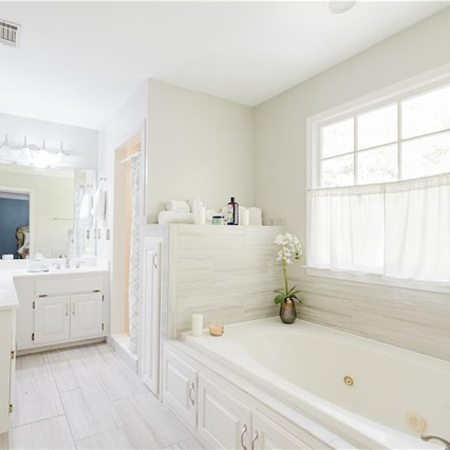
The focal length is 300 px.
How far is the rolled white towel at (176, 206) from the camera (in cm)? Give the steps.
Endpoints: (165, 205), (190, 206)
Actual size ≈ 21.7 cm
Size in the image = sqrt((190 - 165)^2 + (206 - 205)^2) = 25 px
Distance = focal length * actual size / size in the image = 300 * 21.7 / 25 = 260.4 cm
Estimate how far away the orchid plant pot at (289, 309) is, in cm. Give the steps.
Endpoints: (287, 297), (289, 324)
Actual size ≈ 22.8 cm
Size in the image = sqrt((289 - 287)^2 + (324 - 297)^2) = 27 px
Distance = focal length * actual size / size in the image = 300 * 22.8 / 27 = 253.3 cm
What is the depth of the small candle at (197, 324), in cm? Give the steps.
Endpoints: (197, 313), (197, 336)
Actual size ≈ 16.9 cm
Size in the image = 336 - 313 = 23 px
Distance = focal length * actual size / size in the image = 300 * 16.9 / 23 = 220.4 cm
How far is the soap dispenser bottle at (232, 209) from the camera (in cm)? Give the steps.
Endpoints: (232, 197), (232, 225)
Actual size ≈ 25.3 cm
Size in the image = 225 - 197 = 28 px
Distance = focal length * actual size / size in the image = 300 * 25.3 / 28 = 271.1 cm
